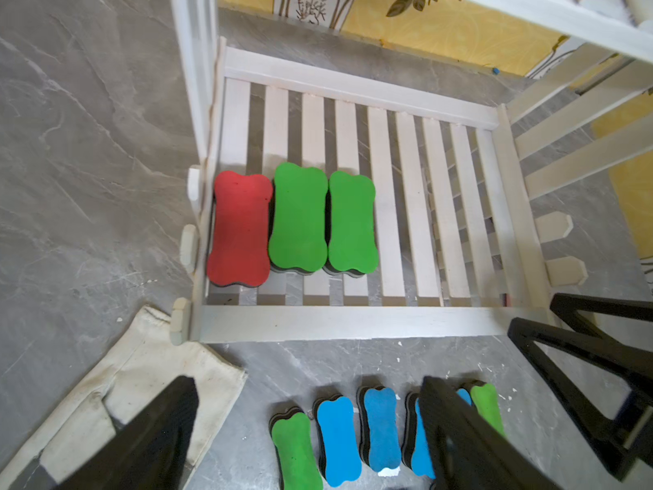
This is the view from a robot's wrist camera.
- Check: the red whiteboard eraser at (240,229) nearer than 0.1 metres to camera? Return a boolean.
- False
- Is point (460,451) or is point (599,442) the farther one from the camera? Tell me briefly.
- Point (599,442), by depth.
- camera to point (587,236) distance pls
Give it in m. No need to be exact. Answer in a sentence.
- Point (587,236) sits about 0.52 metres away.
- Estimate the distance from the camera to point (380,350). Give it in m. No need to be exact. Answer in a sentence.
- I'd say 0.34 metres.
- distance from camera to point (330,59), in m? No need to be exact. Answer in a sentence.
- Point (330,59) sits about 0.44 metres away.
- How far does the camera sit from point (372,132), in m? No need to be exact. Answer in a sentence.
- It's 0.25 metres away.
